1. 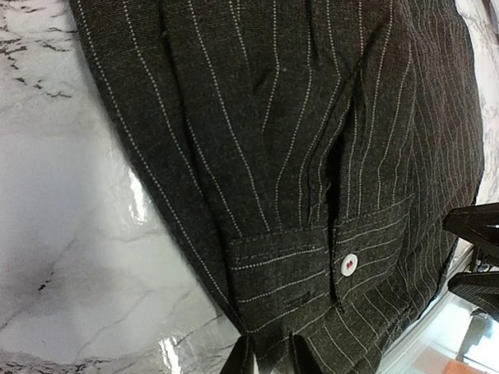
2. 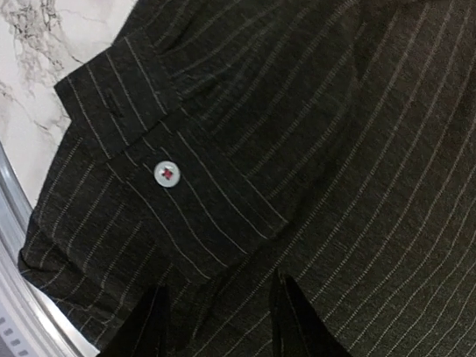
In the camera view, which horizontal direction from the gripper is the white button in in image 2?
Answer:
left
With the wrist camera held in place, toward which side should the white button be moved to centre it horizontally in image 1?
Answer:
left
